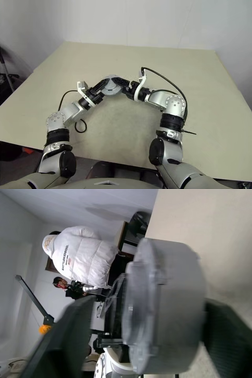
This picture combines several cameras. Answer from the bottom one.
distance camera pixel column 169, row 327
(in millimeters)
It's roughly 75mm from the lens.
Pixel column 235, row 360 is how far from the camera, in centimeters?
The depth is 6cm.
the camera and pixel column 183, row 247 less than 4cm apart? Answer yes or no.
no
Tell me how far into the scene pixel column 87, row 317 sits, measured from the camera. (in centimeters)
9cm from the camera.
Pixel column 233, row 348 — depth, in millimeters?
The depth is 65mm.
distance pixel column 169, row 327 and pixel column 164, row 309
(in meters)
Around 0.01m, point to point.
